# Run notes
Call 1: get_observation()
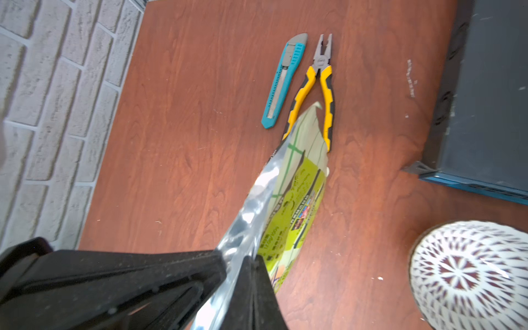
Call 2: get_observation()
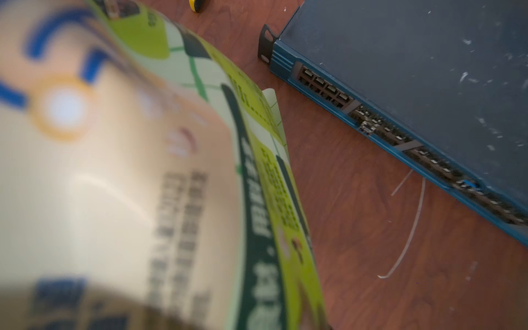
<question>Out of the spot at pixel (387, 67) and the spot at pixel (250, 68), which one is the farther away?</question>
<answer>The spot at pixel (250, 68)</answer>
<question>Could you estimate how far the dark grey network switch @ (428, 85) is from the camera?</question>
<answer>About 7.0 inches</answer>
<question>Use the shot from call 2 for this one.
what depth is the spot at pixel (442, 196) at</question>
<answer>About 8.2 inches</answer>
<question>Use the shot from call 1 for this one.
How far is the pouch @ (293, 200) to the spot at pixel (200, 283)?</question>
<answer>About 2.6 inches</answer>
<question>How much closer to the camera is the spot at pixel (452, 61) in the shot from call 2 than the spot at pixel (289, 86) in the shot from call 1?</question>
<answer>5.4 inches</answer>
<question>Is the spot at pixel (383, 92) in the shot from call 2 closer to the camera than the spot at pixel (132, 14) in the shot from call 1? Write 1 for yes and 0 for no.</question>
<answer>1</answer>
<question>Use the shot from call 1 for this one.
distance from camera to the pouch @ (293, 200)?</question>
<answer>About 4.5 inches</answer>
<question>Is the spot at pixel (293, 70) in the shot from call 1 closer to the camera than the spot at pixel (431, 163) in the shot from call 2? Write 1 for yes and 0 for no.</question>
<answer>0</answer>
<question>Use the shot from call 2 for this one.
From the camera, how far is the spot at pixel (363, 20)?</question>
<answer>About 7.3 inches</answer>
